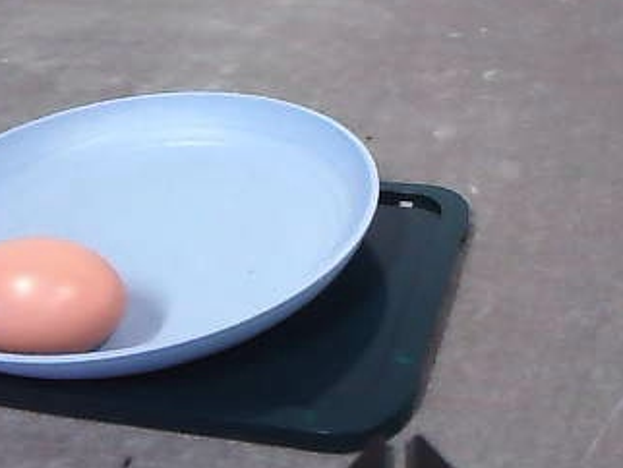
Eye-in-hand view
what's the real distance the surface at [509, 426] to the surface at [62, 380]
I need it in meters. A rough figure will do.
0.16 meters
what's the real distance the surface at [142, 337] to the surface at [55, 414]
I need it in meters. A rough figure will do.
0.04 meters
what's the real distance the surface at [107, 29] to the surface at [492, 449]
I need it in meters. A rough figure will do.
0.47 meters
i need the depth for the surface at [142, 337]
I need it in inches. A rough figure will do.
13 inches
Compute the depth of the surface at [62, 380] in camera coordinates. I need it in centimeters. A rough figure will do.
32 centimeters
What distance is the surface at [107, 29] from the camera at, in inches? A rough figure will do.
26 inches
